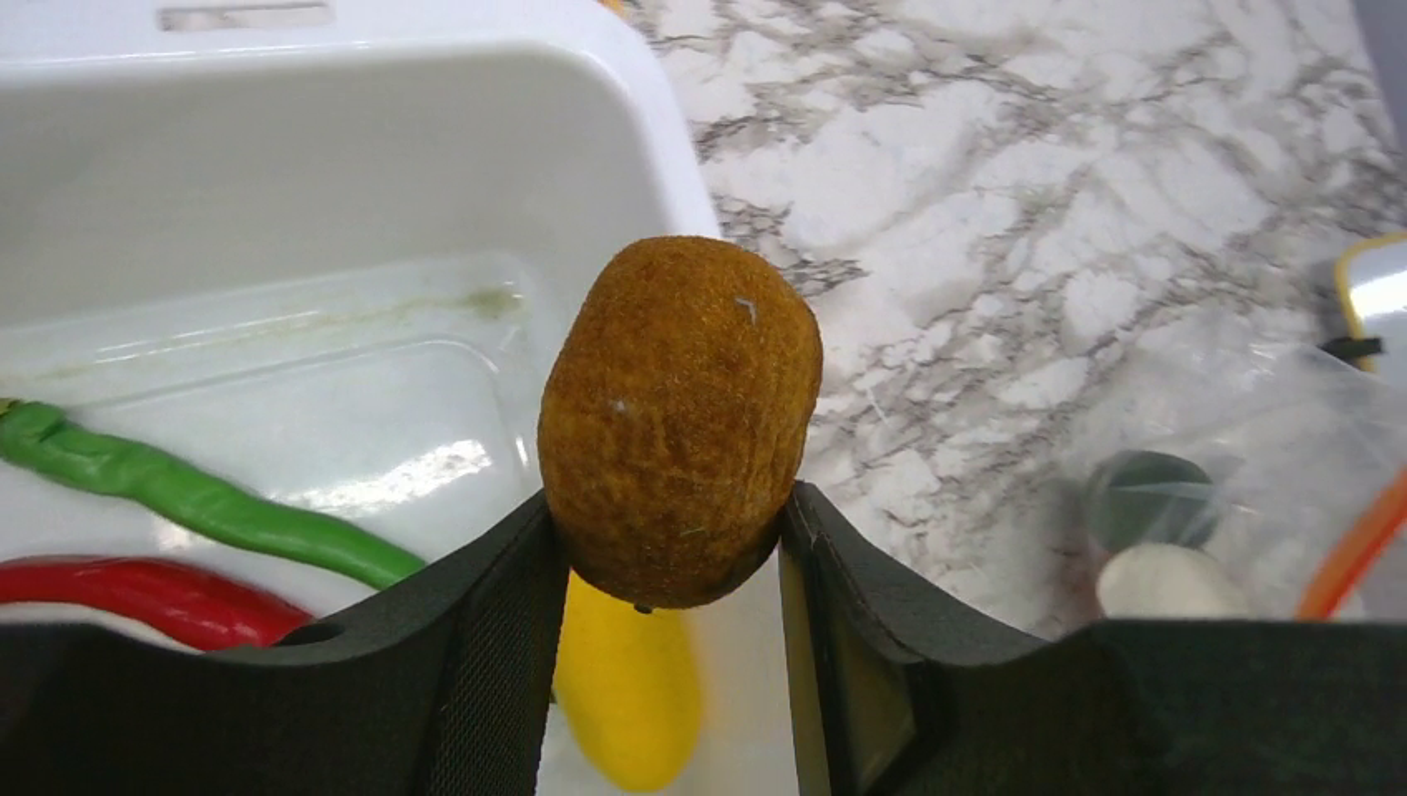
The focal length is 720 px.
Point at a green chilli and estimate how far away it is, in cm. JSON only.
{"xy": [95, 463], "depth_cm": 25.6}
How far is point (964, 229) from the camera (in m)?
0.43
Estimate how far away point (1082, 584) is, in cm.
42.2
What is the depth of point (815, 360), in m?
0.12
